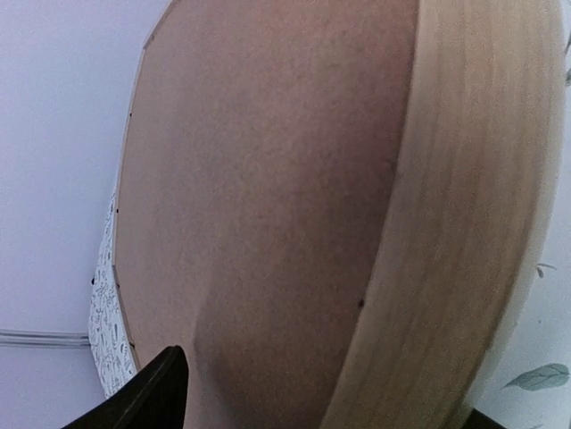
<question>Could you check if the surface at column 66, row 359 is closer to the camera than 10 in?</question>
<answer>No</answer>
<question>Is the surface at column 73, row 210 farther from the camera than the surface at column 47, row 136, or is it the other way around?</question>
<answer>The surface at column 73, row 210</answer>
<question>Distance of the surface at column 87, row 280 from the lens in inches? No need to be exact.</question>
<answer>About 24 in</answer>
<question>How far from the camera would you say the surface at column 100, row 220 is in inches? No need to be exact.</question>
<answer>About 23 in</answer>
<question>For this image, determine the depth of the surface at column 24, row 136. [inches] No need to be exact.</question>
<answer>About 16 in</answer>
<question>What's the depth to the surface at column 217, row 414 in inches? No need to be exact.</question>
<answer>About 4 in</answer>
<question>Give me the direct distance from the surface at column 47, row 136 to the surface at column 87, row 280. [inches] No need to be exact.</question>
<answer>About 14 in</answer>
